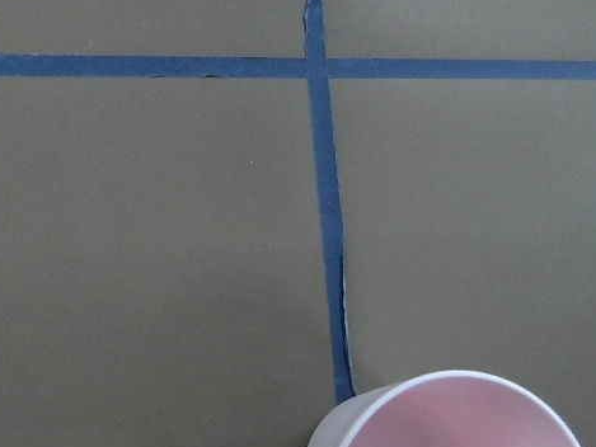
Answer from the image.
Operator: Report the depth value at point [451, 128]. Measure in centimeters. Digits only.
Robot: 27.1
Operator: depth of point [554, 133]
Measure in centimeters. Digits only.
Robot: 27.9
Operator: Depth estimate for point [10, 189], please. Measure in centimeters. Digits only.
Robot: 23.6
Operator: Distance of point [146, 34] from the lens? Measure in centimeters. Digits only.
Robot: 25.9
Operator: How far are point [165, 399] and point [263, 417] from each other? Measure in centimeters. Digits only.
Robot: 3.8
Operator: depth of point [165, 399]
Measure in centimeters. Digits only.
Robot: 22.8
